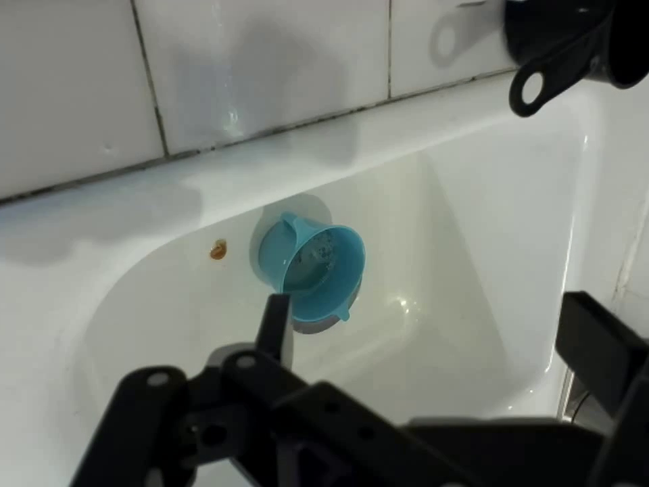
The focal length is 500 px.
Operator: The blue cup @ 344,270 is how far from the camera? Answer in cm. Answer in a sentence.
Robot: Measured from the camera, the blue cup @ 344,270 is 49.6 centimeters away.
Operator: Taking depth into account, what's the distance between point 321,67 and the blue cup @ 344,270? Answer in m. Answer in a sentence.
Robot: Measured in 3D, the distance from point 321,67 to the blue cup @ 344,270 is 0.305 meters.
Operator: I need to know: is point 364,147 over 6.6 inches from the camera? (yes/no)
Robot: yes
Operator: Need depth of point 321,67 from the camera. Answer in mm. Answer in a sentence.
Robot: Looking through the camera, point 321,67 is about 210 millimeters away.
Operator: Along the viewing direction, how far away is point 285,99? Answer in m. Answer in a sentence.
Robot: In this image, the depth of point 285,99 is roughly 0.205 meters.
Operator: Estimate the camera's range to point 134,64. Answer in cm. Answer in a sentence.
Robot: Looking through the camera, point 134,64 is about 16.4 centimeters away.
